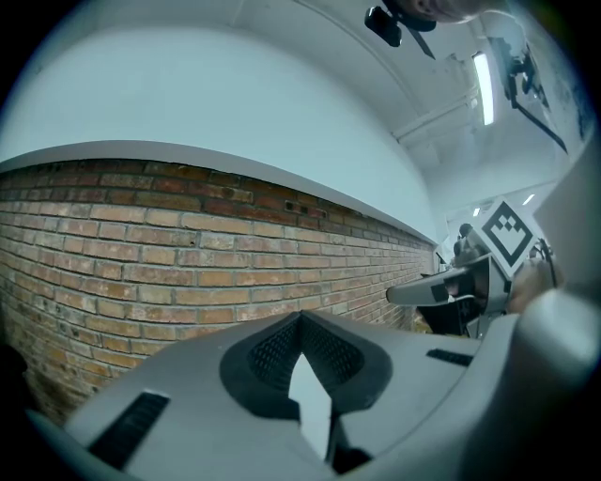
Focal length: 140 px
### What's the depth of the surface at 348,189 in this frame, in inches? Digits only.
23.8

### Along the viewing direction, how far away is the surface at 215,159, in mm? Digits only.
352

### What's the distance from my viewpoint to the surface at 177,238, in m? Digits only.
0.355

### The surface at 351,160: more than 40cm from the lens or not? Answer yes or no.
yes

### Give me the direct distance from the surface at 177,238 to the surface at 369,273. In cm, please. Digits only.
96.8

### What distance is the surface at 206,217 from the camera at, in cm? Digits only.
41.1

